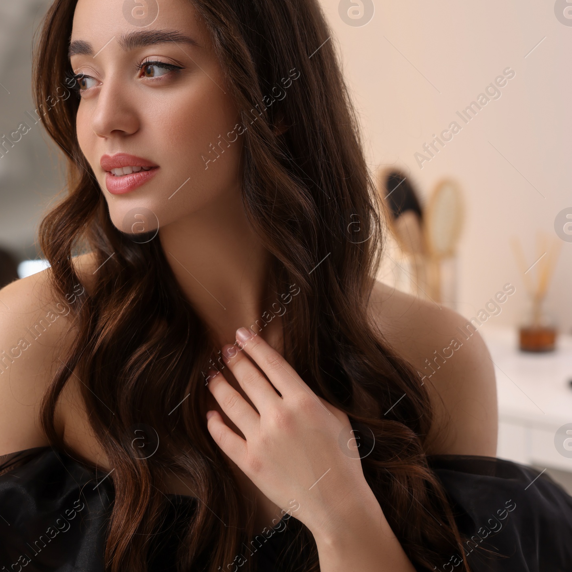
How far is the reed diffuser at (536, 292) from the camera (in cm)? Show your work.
Opposite edges: (538, 236), (538, 352)
Physical span ≈ 27.4 cm
Span in the image = 352 - 236 = 116 px
Focal length ≈ 690 px
Depth = focal length * physical span / span in the image = 690 * 27.4 / 116 = 163.0 cm
